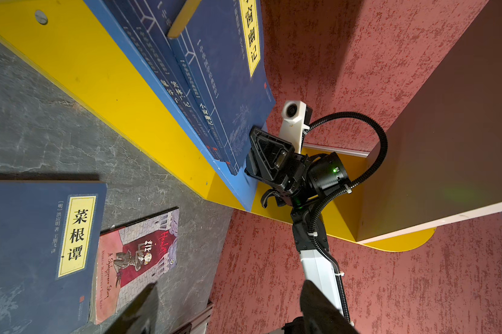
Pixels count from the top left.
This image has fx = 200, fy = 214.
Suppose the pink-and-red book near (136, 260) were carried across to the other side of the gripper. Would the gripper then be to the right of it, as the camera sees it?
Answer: no
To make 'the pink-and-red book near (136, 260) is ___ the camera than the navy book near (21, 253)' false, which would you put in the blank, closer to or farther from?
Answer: closer to
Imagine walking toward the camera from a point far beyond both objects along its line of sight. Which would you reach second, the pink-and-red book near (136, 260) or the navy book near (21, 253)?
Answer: the navy book
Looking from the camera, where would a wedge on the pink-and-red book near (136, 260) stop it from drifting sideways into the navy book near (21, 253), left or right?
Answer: left
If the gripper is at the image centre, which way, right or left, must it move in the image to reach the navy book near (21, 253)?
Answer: left
